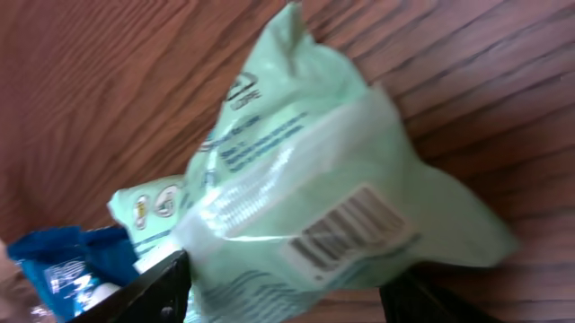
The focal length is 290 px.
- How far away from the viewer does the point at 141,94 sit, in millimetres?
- 151 millimetres.
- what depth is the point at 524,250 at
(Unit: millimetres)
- 78 millimetres.
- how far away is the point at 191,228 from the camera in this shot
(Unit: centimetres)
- 8.7 centimetres.
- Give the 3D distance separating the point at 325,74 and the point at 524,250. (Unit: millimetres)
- 74 millimetres.
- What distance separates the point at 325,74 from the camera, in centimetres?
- 8.8 centimetres.
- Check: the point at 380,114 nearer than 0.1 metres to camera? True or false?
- True.
